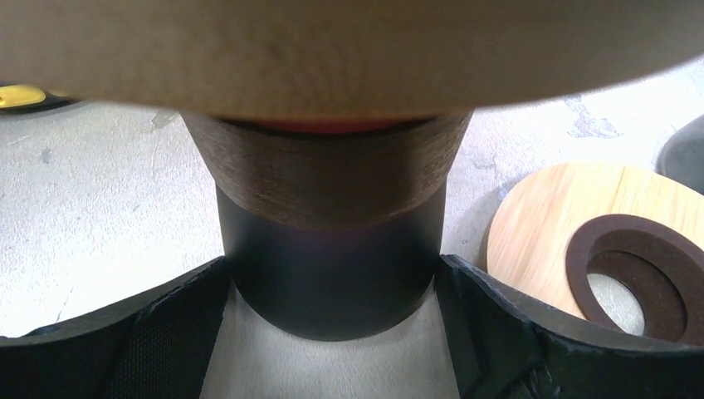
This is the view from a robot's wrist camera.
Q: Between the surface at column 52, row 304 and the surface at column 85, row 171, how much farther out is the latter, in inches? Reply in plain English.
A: About 1.4 inches.
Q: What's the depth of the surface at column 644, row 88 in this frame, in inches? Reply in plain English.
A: Looks like 9.1 inches.
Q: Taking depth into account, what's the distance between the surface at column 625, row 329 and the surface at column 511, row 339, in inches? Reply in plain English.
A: ~3.9 inches
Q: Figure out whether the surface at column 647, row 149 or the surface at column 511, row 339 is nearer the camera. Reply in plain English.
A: the surface at column 511, row 339
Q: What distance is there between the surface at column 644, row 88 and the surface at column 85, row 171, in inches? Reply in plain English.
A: That's roughly 13.2 inches.
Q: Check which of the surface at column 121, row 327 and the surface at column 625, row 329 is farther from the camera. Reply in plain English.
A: The surface at column 625, row 329, by depth.
